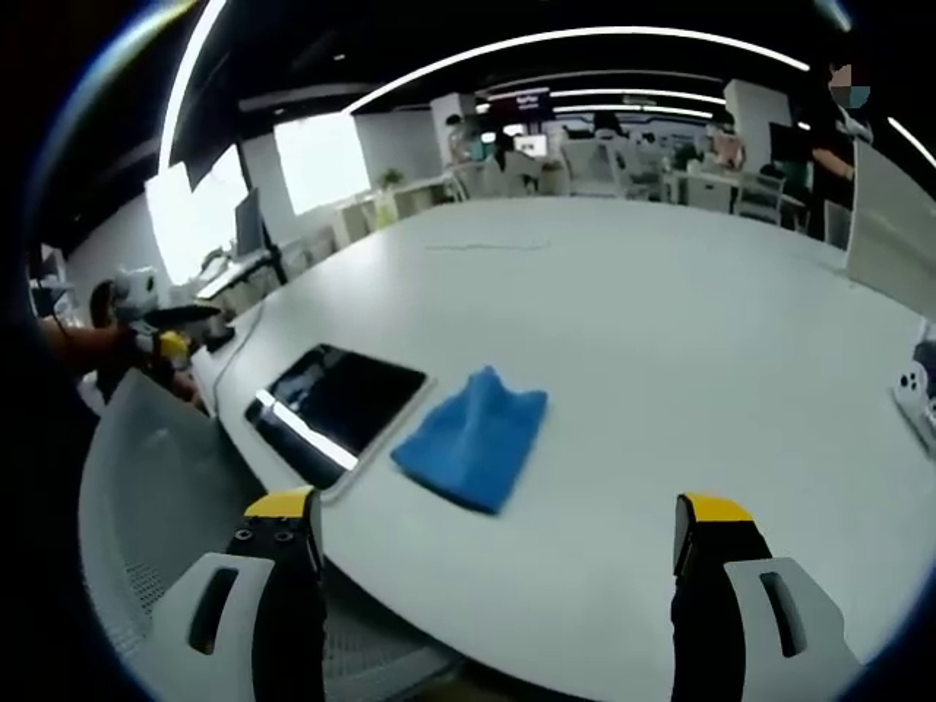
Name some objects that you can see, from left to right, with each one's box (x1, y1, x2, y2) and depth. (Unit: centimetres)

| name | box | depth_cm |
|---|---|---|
| computer monitor | [235, 189, 265, 257] | 79.7 |
| black tablet | [246, 345, 427, 488] | 28.8 |
| green potted plant | [377, 168, 404, 190] | 375.7 |
| blue cloth | [390, 367, 547, 513] | 21.5 |
| white office chair | [448, 162, 486, 202] | 213.2 |
| white office chair | [481, 152, 541, 197] | 213.4 |
| computer monitor | [513, 135, 548, 158] | 248.4 |
| white office chair | [560, 139, 630, 197] | 166.8 |
| white office chair | [624, 145, 664, 202] | 180.7 |
| green potted plant | [671, 145, 702, 171] | 199.6 |
| white office chair | [684, 176, 733, 214] | 183.4 |

